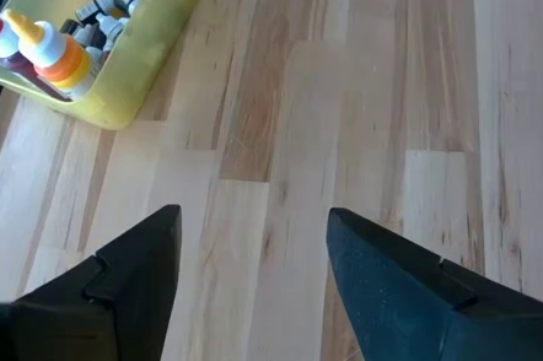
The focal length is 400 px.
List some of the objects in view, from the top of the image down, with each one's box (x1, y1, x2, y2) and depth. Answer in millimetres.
- small paint bottle: [4, 10, 96, 101]; 265 mm
- small paint bottle: [97, 14, 129, 42]; 343 mm
- small paint bottle: [85, 47, 104, 77]; 346 mm

